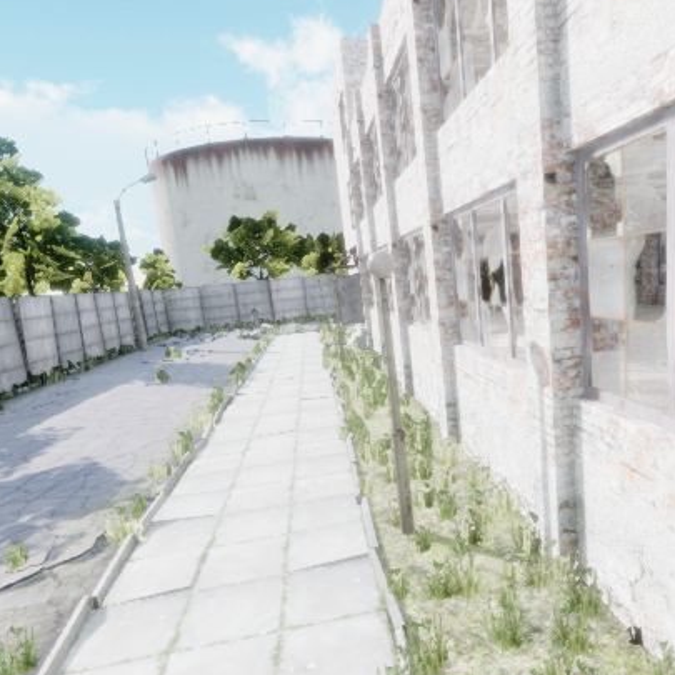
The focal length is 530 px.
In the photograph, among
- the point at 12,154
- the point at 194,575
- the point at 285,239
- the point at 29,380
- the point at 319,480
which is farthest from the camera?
the point at 285,239

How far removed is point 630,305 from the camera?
18.9 m

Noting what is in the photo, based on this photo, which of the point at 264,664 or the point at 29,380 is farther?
the point at 29,380

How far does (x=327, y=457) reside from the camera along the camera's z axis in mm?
9869

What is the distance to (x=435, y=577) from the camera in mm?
5018

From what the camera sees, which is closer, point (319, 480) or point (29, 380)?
point (319, 480)

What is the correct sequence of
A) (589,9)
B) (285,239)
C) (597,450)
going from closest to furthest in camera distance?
(589,9) < (597,450) < (285,239)

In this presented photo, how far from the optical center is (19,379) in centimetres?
2385

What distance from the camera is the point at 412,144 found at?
20.3 meters

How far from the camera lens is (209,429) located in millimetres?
12713

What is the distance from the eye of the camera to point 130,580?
6.41m

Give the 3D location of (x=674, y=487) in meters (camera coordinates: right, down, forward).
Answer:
(2.37, 1.05, 3.38)

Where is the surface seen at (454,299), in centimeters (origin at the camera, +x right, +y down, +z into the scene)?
(210, -65, 921)

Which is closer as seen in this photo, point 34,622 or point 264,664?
point 264,664

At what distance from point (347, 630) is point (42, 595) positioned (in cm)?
377

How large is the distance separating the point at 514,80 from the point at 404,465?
4.31m

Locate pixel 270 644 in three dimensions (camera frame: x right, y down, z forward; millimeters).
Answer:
(-582, 2818, 4833)

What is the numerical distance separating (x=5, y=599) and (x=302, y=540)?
3.33m

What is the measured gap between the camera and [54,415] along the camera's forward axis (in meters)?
17.3

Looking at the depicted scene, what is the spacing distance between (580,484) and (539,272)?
2.08 meters

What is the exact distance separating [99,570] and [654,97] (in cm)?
748

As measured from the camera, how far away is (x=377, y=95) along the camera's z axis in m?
13.2

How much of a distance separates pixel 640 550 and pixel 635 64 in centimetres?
359
